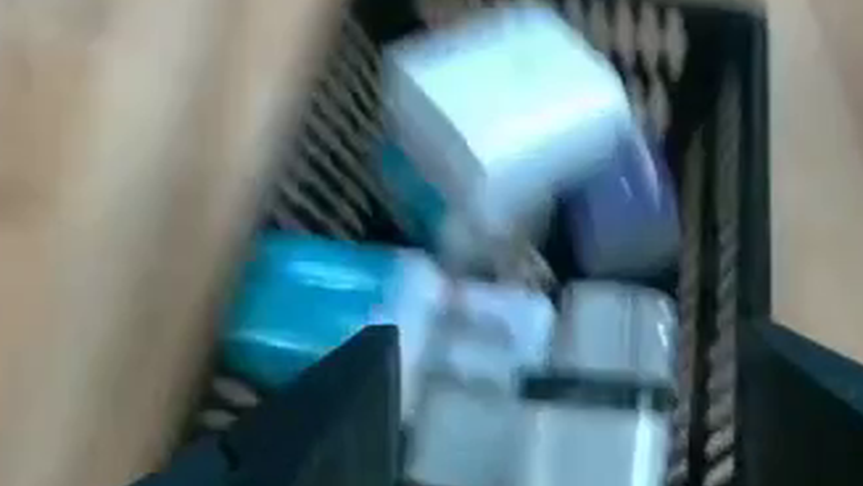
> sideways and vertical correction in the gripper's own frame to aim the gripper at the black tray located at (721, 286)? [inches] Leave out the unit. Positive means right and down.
1.5, 0.9
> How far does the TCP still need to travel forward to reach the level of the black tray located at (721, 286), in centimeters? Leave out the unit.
7.6
